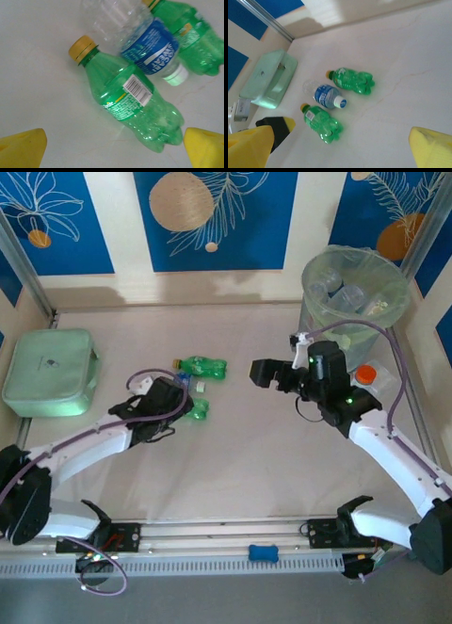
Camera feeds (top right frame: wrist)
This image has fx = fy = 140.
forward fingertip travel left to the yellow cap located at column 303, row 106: 285 mm
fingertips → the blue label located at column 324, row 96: 286 mm
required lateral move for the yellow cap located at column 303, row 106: Left
